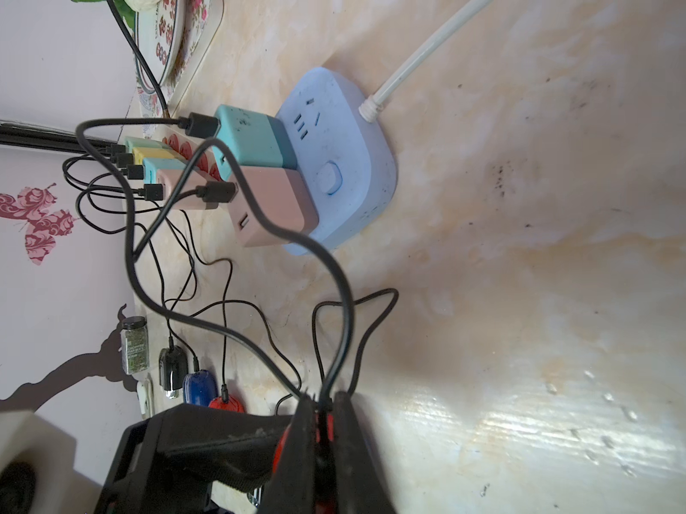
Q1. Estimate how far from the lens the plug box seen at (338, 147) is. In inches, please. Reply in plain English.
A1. Seen from the camera, the plug box seen at (338, 147) lies at a depth of 6.7 inches.

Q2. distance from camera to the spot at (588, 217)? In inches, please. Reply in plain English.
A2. The scene depth at the spot at (588, 217) is 4.9 inches.

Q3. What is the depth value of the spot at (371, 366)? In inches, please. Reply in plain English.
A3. The z-distance from the camera to the spot at (371, 366) is 8.1 inches.

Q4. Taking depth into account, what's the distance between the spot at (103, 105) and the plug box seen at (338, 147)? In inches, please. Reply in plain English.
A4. The spot at (103, 105) and the plug box seen at (338, 147) are 30.4 inches apart.

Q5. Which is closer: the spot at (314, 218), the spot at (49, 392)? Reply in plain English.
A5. In the depth comparison of the spot at (314, 218) and the spot at (49, 392), the closer one is the spot at (314, 218).

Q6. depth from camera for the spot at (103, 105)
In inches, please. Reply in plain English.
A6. The distance between the lens and the spot at (103, 105) is 24.8 inches.

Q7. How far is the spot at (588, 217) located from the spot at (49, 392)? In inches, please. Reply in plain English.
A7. Taking depth into account, the spot at (588, 217) and the spot at (49, 392) are 36.4 inches apart.

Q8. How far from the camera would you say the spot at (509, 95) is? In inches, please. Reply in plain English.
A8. The range from the camera to the spot at (509, 95) is 5.4 inches.

